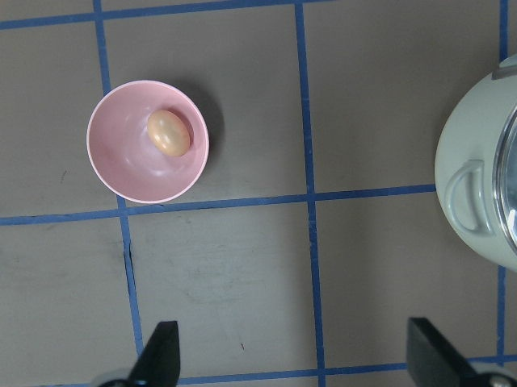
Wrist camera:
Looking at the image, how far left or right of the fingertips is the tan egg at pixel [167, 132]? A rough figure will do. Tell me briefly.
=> Should be 0.12 meters to the left.
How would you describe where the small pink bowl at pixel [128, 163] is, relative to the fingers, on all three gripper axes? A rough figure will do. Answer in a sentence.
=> Move the gripper 0.18 meters to the left, 0.06 meters up and 0.30 meters forward.
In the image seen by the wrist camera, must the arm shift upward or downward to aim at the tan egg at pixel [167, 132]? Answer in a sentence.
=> It has to go up to point at the tan egg at pixel [167, 132].
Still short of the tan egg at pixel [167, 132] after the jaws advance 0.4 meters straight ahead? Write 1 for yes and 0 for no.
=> 0
